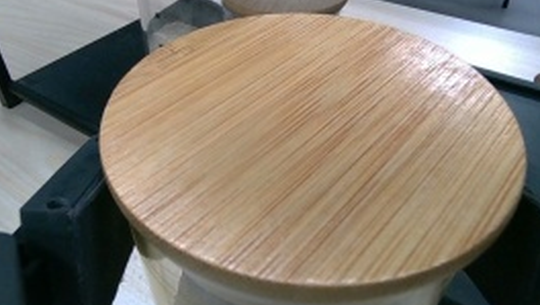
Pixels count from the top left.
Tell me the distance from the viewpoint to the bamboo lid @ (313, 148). ~5.8 cm
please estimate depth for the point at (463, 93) ~6.8 cm
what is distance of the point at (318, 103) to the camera ~6.5 cm
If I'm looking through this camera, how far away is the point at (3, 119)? ~29.7 cm
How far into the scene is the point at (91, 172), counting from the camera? ~7.2 cm
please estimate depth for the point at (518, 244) ~7.2 cm
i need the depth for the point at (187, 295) ~6.2 cm
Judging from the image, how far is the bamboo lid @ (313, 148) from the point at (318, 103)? ~0.9 cm
